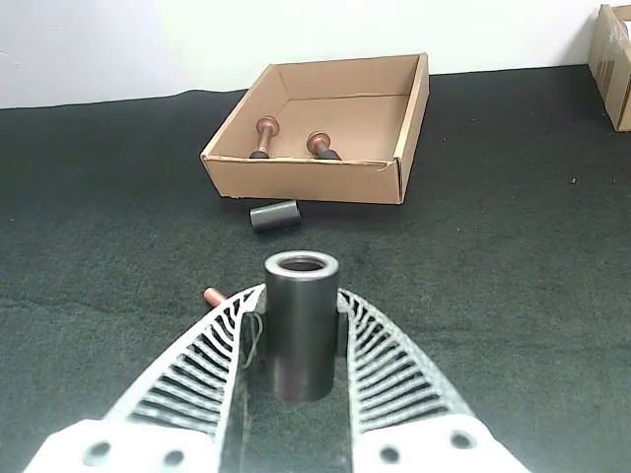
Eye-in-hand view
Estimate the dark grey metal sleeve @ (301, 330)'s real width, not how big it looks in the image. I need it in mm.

19 millimetres

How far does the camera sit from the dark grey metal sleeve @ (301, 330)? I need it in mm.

115 millimetres

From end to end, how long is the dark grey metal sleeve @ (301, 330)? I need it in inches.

1.6 inches

